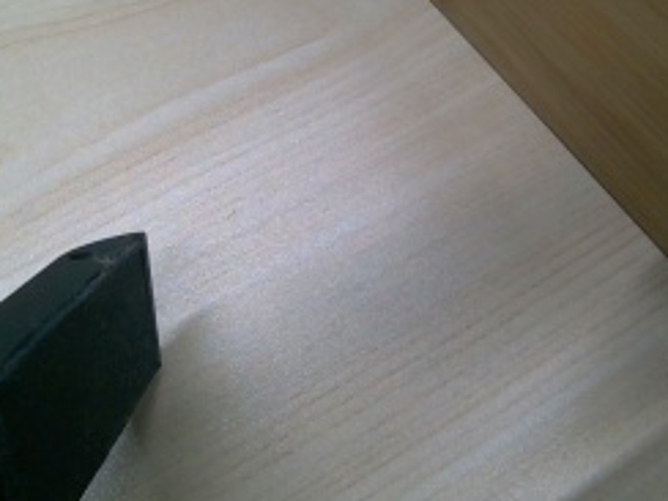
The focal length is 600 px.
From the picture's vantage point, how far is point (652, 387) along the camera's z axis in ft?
0.308

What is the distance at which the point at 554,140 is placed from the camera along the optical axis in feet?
0.378

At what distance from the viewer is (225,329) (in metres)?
0.104

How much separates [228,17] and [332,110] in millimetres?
37

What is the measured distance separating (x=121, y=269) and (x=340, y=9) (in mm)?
85

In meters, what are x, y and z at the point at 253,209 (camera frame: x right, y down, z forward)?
(-0.015, -0.008, 0.113)

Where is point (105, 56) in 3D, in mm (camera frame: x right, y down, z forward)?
(-50, -43, 133)

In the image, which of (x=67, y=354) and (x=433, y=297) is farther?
(x=433, y=297)

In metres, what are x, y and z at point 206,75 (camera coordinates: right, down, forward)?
(-0.027, -0.038, 0.128)

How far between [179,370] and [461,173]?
6.3 centimetres

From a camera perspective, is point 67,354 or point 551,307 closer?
point 67,354

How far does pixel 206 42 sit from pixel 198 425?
83mm

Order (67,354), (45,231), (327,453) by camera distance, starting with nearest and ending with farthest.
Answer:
(67,354)
(327,453)
(45,231)

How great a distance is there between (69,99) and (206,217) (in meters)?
0.044

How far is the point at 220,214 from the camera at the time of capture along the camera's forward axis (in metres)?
0.113

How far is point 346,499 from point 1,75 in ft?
0.374

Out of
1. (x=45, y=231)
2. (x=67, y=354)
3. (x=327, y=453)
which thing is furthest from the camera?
(x=45, y=231)

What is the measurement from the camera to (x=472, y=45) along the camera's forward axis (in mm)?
127

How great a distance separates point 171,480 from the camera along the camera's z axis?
0.308 ft

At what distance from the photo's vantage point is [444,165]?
115 mm

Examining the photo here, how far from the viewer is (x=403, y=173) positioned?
0.115 meters

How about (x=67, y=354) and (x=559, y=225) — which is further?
(x=559, y=225)

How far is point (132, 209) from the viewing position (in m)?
0.115
